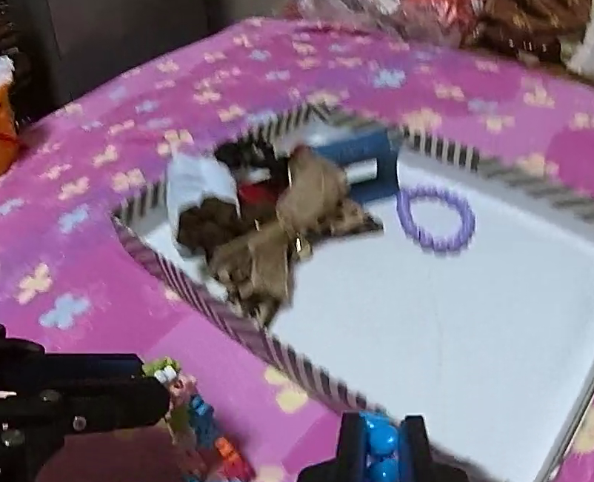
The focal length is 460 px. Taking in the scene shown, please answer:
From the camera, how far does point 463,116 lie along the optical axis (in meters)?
0.48

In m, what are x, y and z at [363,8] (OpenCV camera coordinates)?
(0.129, -0.540, 0.941)

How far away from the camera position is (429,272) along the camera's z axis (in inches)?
11.21

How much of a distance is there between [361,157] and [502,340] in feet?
0.56

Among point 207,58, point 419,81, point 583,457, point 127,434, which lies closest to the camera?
point 583,457

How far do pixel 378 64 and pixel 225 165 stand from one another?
0.42 meters

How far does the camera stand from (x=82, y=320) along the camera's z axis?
0.30 m

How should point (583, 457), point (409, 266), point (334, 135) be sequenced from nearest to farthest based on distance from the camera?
point (583, 457), point (409, 266), point (334, 135)

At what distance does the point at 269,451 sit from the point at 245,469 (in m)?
0.02

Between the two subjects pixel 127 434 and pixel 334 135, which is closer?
pixel 127 434

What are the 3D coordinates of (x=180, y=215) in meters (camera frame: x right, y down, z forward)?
(-0.077, -0.018, 0.293)

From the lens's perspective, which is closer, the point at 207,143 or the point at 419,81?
the point at 207,143

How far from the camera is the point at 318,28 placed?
86.2 centimetres

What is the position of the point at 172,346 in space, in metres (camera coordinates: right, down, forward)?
(-0.078, 0.063, 0.268)

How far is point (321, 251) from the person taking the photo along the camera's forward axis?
315mm

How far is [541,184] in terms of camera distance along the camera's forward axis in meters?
0.30

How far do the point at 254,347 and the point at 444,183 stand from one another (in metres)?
0.22

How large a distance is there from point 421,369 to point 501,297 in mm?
76

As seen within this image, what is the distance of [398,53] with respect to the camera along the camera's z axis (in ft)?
2.32

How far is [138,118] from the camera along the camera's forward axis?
59.8 centimetres

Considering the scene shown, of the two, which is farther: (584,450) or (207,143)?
(207,143)

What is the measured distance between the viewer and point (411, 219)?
1.053 feet

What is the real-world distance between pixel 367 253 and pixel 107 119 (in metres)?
0.50
